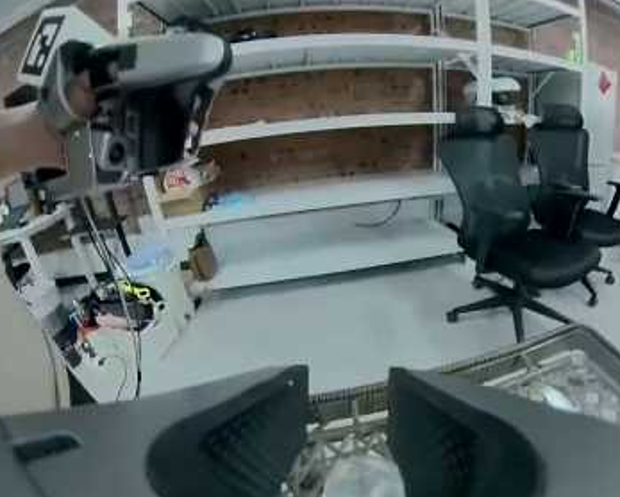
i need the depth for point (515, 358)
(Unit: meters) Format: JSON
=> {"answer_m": 0.352}
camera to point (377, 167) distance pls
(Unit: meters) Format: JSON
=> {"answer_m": 2.073}
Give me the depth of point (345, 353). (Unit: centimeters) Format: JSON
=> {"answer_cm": 127.0}
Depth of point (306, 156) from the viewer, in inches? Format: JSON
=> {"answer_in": 80.2}
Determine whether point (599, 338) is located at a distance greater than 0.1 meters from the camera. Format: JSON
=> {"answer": true}
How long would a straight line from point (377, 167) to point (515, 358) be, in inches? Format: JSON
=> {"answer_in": 76.0}
